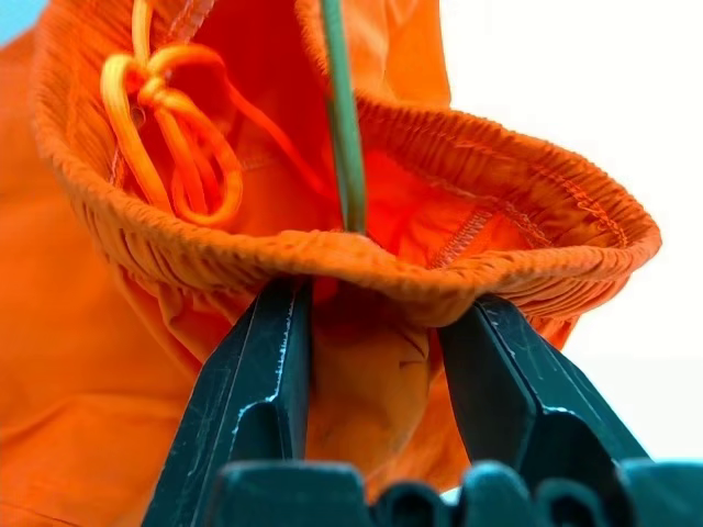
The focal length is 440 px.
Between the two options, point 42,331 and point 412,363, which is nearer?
point 412,363

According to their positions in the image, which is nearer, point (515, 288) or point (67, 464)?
point (515, 288)

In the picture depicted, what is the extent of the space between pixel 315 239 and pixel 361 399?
0.035 meters

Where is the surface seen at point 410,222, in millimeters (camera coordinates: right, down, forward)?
(17, -11, 116)

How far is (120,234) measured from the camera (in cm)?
7.7

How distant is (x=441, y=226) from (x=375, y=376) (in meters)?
0.046

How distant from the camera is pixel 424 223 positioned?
11.4cm

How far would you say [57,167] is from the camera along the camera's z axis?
0.080m

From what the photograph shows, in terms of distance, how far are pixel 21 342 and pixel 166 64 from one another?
4.31 inches

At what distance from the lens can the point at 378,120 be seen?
107mm

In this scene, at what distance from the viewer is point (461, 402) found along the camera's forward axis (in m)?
0.080

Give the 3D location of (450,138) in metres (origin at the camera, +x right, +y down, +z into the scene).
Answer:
(0.025, -0.029, 0.102)

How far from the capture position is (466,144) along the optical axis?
0.333ft

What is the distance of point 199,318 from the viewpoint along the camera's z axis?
0.100m

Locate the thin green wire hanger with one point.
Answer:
(342, 122)

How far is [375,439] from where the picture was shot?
0.088m

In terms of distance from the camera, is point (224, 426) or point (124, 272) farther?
point (124, 272)

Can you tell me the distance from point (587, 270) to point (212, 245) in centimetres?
6.7
